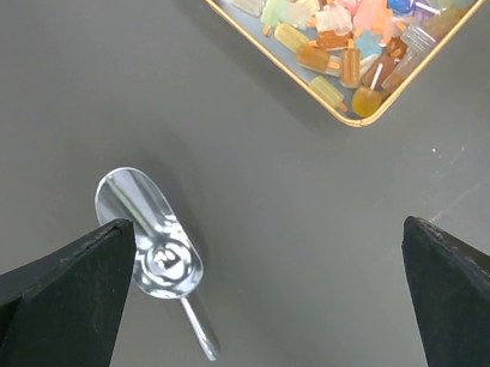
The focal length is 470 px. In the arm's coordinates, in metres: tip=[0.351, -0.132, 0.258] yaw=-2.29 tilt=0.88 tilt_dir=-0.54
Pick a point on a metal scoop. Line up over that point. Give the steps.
Metal scoop: pixel (168, 271)
Where the gripper would land: (332, 191)
Error right in the picture: about -0.130 m
Error up in the picture: about -0.065 m
Picture right, in the arm's axes = (cos(yaw), sin(yaw)) = (cos(-2.29), sin(-2.29)) = (-0.659, -0.752)
Picture up, in the arm's axes = (-sin(yaw), cos(yaw)) = (0.752, -0.659)
Move = error right * picture right + error up * picture up = -0.130 * (-0.659, -0.752) + (-0.065) * (0.752, -0.659) = (0.037, 0.141) m
New position = tip + move = (0.351, -0.132) + (0.037, 0.141) = (0.388, 0.009) m
Distance to move = sqrt(0.037^2 + 0.141^2) = 0.146 m
Lined up before moving (within 0.02 m)? 0.146 >= 0.02, so no
